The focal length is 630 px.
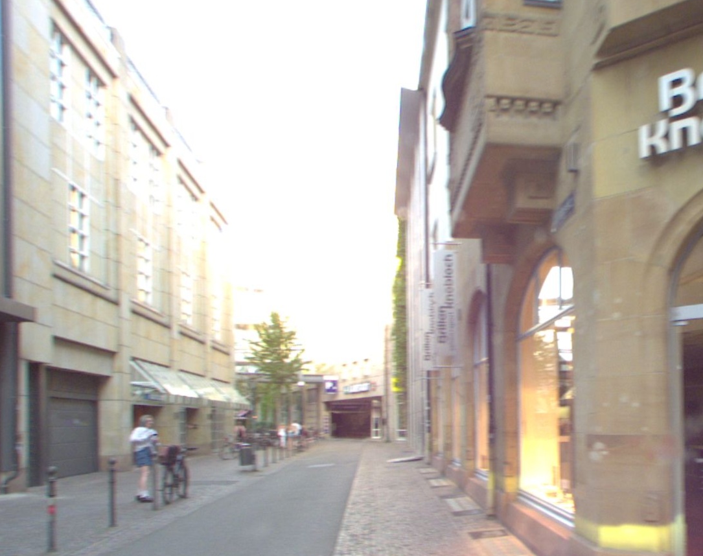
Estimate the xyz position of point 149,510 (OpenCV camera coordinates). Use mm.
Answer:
(-3619, 4257, 12246)

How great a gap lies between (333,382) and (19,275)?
3686cm

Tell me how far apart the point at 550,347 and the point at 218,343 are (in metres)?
29.9

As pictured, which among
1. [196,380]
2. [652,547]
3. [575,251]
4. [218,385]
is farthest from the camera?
[218,385]

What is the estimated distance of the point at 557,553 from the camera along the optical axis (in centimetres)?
538

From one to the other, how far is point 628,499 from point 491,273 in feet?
17.7

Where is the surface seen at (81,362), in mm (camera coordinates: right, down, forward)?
(-7546, 2612, 20801)

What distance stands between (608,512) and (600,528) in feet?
0.48

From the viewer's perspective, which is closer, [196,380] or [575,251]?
[575,251]

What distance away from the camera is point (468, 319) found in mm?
12103

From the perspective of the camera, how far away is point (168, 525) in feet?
34.1

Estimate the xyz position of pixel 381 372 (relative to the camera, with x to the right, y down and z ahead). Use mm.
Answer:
(2340, 6450, 44630)

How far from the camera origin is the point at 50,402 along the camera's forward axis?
20081 mm

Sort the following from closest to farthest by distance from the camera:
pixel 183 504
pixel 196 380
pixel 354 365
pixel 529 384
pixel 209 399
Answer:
1. pixel 529 384
2. pixel 183 504
3. pixel 209 399
4. pixel 196 380
5. pixel 354 365

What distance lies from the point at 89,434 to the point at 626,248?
20866mm

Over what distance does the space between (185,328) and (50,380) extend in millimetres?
10954

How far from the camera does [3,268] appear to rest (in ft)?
54.5

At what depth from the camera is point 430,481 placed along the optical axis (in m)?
14.5

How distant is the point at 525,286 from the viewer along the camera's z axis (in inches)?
313

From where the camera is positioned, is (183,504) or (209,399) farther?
(209,399)

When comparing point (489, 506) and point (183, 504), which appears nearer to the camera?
point (489, 506)

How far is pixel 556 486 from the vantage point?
7.36m

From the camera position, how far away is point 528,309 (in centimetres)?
846
